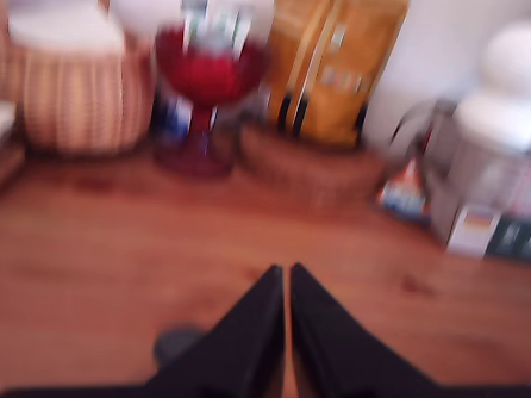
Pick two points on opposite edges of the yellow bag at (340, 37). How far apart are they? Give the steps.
Real size ≈ 13.9 cm
Edges: (274, 21), (391, 50)
Size in pixels = √((391 - 274)² + (50 - 21)²) = 121 px
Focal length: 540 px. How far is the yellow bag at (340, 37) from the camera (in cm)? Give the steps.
Depth = focal length × real size / size in pixels = 540 × 13.9 / 121 = 62.0 cm
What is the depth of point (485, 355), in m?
0.42
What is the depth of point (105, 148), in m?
0.56
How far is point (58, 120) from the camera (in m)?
0.53
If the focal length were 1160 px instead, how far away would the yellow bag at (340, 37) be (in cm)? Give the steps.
Depth = focal length × real size / size in pixels = 1160 × 13.9 / 121 = 133.3 cm
